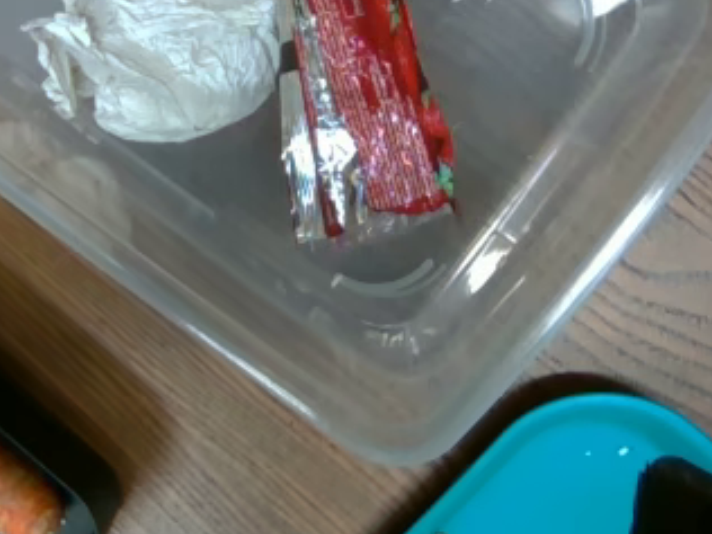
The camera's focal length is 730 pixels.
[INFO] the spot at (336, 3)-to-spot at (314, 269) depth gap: 6 centimeters
